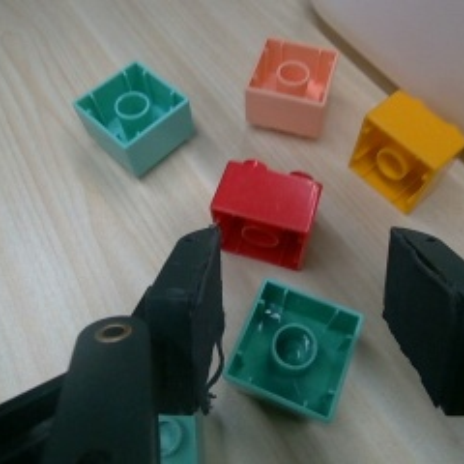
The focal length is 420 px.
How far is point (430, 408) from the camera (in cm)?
13.3
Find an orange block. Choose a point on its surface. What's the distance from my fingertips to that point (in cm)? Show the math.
Where the fingertips would meet: at (301, 256), depth ≈ 11.2 cm
Orange block: at (408, 144), depth ≈ 14.1 cm
Ahead = object depth − fingertip depth = 14.1 − 11.2 = 2.9 cm
Right of the fingertips ≈ 3.8 cm
Down from the fingertips ≈ -3.6 cm
Straight-line distance = √(ahead² + right² + down²) = √(2.9² + 3.8² + (-3.6)²) = 6.0 cm
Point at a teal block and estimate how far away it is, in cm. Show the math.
Position in the image: (290, 360)
Edges: (243, 331), (346, 369)
Size in pixels = √((346 − 243)² + (369 − 331)²) = 110 px
Real size ≈ 3.1 cm
Distance from the camera = focal length × real size / size in pixels = 420 × 3.1 / 110 = 11.8 cm
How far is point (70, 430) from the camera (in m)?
0.05
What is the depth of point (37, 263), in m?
0.15
